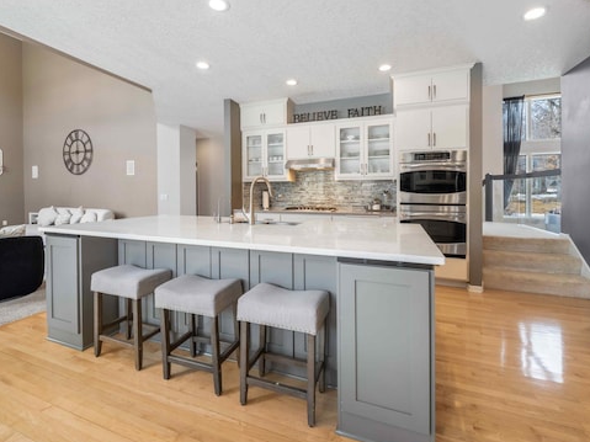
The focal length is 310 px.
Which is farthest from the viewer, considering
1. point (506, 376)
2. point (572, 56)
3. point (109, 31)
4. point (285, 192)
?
point (285, 192)

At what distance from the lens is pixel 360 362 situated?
4.80ft

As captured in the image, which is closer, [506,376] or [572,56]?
[506,376]

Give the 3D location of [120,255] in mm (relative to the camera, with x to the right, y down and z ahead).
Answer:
(-1415, 274, 2462)

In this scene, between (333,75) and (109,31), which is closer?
(109,31)

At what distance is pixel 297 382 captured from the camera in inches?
75.6

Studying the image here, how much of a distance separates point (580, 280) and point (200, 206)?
7322 millimetres

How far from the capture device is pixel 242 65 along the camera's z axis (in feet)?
11.2

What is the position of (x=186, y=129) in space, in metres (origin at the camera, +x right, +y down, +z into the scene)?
(-2.21, -1.85, 6.13)

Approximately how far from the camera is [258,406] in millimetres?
1703

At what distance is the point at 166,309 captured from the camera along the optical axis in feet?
6.03

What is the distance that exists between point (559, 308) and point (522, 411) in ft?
6.64

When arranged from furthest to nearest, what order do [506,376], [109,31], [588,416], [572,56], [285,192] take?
1. [285,192]
2. [572,56]
3. [109,31]
4. [506,376]
5. [588,416]

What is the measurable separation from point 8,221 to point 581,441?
9.86 meters

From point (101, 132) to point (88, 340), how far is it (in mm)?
5788

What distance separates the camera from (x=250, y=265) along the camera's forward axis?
2022mm

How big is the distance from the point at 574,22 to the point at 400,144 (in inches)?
69.4

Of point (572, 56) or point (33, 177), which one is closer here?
point (572, 56)

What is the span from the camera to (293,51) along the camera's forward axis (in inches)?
121

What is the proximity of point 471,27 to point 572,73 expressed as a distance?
1.93m

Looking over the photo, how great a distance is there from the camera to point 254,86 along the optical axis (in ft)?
13.4

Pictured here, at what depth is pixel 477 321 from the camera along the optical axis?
280 centimetres

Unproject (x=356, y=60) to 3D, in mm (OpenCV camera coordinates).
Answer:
(664, -1753, 3324)
